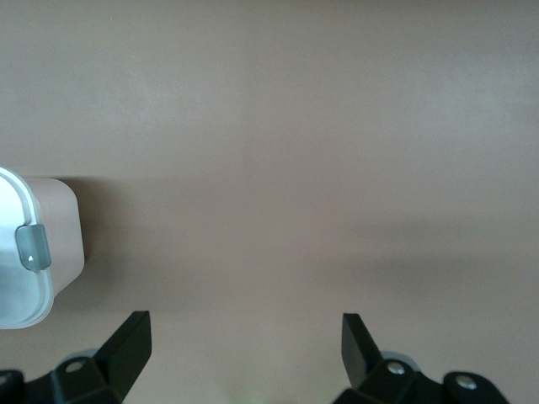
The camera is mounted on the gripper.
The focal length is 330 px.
The distance from the gripper fingertips to the lid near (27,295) is what? -> 17.5 inches
